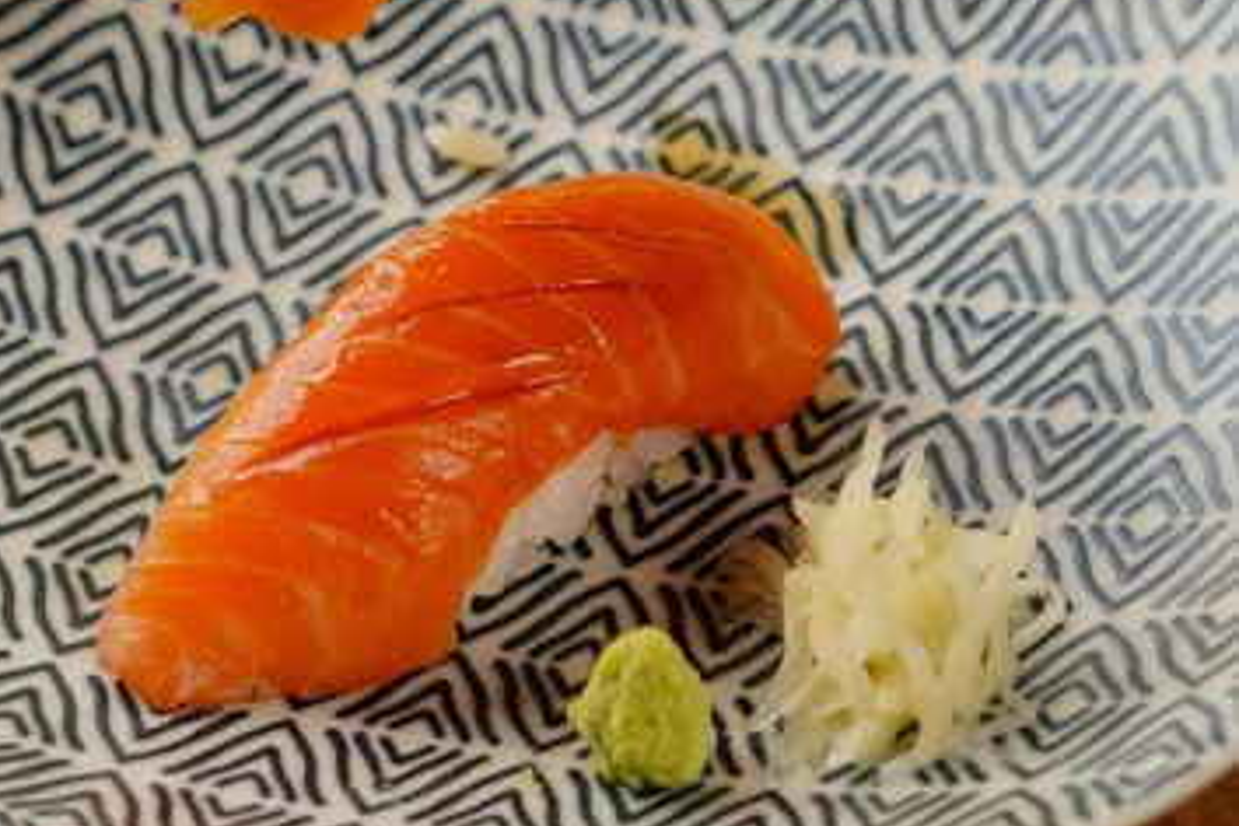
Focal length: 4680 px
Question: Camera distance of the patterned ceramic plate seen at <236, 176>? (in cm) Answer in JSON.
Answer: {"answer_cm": 52.6}

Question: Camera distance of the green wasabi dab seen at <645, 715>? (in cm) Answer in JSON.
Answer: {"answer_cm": 44.7}

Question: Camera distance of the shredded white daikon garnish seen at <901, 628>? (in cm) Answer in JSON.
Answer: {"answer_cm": 44.7}

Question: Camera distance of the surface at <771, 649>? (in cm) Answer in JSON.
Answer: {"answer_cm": 46.8}

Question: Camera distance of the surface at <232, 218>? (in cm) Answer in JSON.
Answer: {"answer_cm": 52.2}

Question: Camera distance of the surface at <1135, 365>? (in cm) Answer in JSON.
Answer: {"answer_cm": 48.9}

